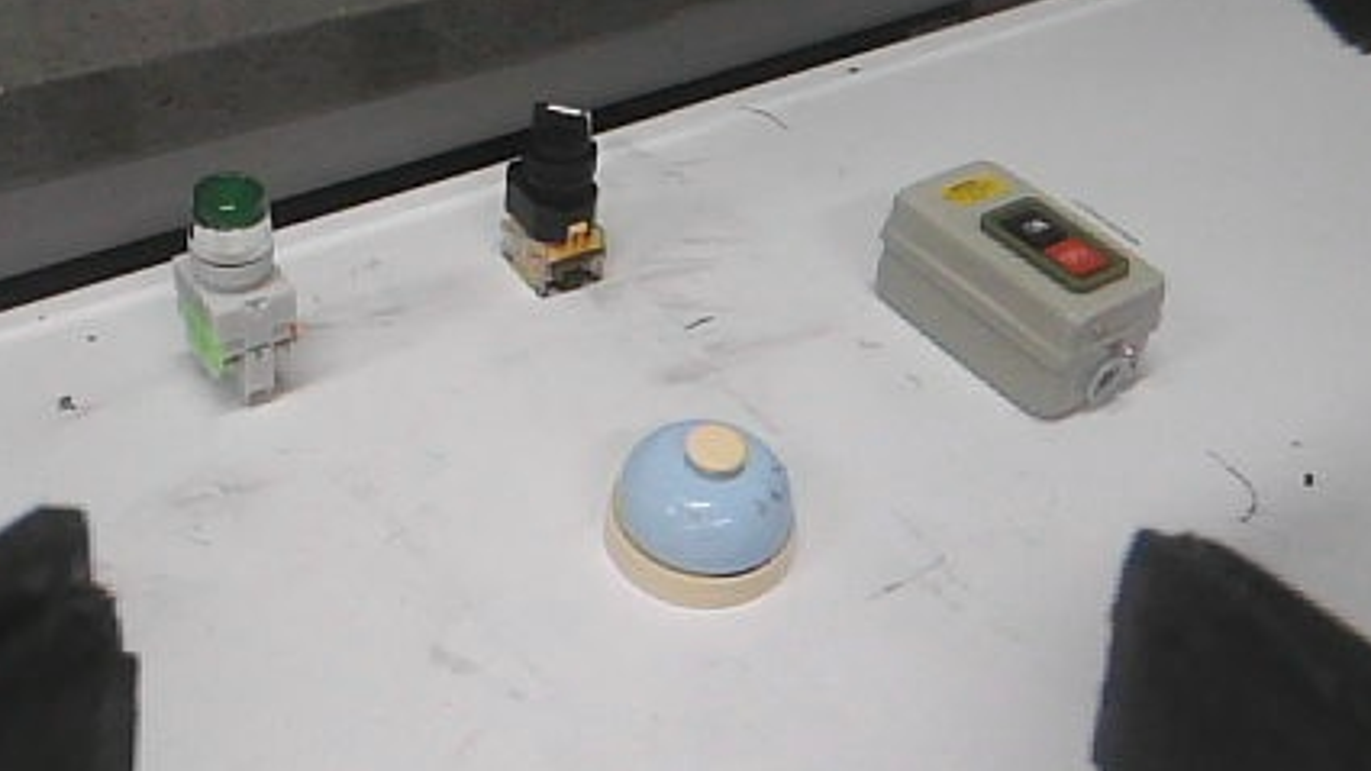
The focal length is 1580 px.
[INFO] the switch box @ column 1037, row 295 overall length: 107 mm
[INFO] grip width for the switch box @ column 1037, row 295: 73 mm
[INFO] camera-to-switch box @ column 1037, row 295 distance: 575 mm
